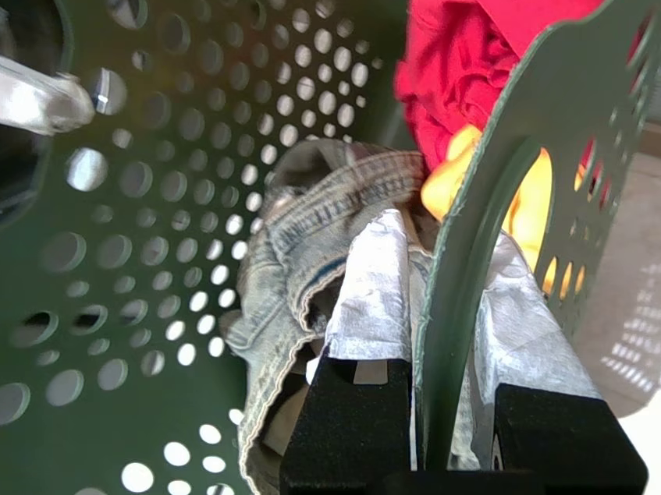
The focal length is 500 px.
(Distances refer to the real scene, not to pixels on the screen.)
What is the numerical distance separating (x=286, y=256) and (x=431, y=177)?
112 mm

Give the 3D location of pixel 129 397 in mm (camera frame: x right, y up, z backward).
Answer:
(-106, -80, -279)

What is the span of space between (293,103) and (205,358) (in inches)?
6.64

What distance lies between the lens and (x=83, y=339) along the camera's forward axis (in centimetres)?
25.2

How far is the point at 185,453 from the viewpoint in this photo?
0.308m

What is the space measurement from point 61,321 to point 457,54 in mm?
256

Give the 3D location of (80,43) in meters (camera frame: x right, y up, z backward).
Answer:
(-0.101, 0.084, -0.216)

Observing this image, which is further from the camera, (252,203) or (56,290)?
(252,203)

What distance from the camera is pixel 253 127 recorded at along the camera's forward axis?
0.308m

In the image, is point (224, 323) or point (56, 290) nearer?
point (56, 290)

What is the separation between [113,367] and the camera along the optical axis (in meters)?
0.270

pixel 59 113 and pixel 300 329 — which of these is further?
pixel 300 329

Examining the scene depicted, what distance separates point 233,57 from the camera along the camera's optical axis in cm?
27.8

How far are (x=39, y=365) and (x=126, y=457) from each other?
0.250 feet

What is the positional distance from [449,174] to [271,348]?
0.154 m

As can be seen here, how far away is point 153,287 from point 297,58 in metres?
0.162

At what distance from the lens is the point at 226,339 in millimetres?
315

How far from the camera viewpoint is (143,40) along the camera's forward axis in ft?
0.773

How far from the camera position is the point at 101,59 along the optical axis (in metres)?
0.223

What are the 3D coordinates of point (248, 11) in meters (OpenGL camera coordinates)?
(-0.044, 0.128, -0.277)

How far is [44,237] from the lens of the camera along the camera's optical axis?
0.731 ft
